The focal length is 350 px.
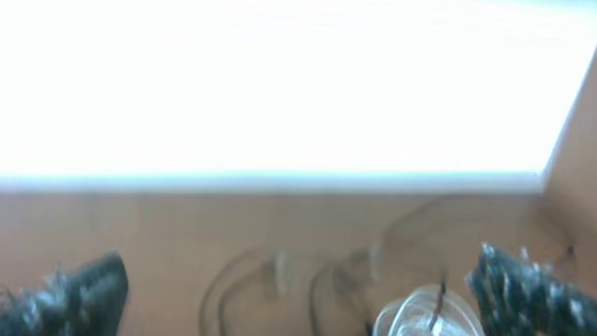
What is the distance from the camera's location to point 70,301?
2.83 inches

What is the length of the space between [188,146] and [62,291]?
0.628m

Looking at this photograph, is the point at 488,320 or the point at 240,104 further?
the point at 240,104

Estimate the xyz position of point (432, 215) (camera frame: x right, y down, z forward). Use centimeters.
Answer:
(22.7, 8.0, 59.2)

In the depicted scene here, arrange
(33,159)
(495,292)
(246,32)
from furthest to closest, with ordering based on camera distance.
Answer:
(33,159)
(246,32)
(495,292)

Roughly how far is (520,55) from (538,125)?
0.158 meters

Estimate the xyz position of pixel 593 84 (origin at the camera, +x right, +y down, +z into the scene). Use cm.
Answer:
(53.1, -15.2, 62.6)

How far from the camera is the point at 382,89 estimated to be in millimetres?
638

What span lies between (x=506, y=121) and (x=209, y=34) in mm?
583

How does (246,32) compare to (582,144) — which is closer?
(246,32)

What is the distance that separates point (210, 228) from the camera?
1.749 ft

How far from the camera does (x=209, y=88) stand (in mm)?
622

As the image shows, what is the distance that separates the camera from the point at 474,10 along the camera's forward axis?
1.901 feet

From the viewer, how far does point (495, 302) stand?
0.087 meters

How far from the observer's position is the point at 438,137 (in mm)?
690

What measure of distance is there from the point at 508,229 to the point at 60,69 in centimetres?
80.9

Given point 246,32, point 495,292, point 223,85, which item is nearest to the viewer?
point 495,292

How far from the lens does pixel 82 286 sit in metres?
0.076

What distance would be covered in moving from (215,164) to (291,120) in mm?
178

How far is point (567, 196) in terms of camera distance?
2.186 ft

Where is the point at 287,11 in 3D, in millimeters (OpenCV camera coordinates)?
(-18, -259, 567)

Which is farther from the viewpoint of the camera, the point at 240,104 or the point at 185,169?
the point at 185,169

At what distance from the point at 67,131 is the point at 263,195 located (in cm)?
39.7
